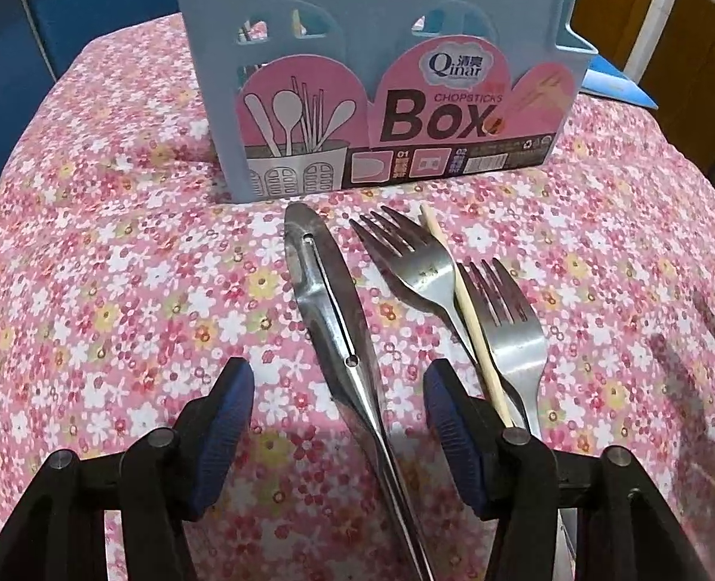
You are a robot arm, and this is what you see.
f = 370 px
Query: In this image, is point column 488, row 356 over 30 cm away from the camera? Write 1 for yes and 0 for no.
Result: 0
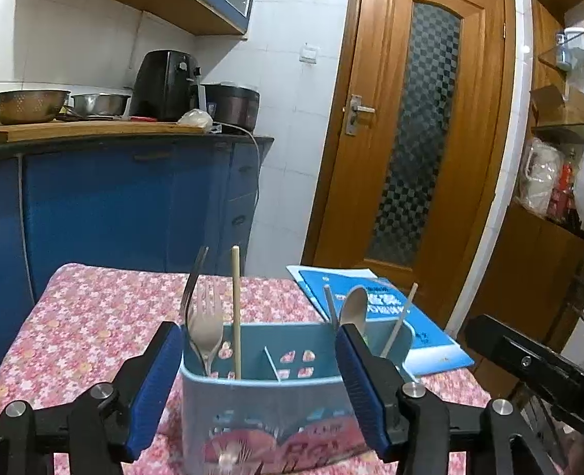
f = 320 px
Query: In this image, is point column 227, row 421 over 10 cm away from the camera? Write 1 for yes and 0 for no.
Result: 1
